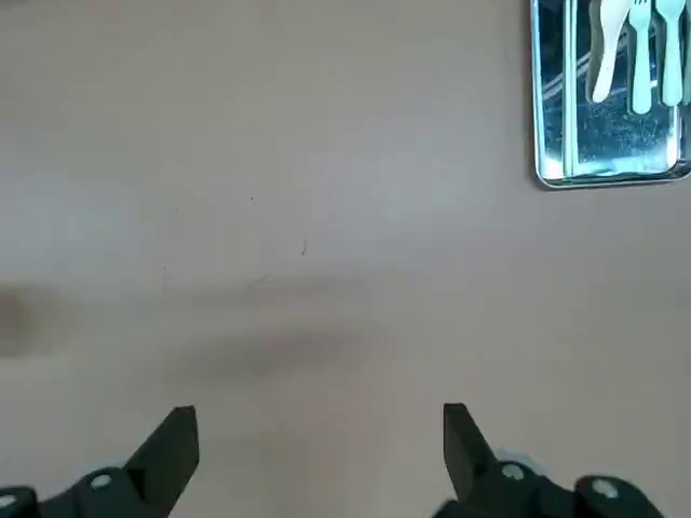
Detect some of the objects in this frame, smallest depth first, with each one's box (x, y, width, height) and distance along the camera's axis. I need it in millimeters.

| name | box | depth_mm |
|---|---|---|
| white plastic fork | [629, 0, 23, 114] | 526 |
| metal tray | [531, 0, 160, 188] | 535 |

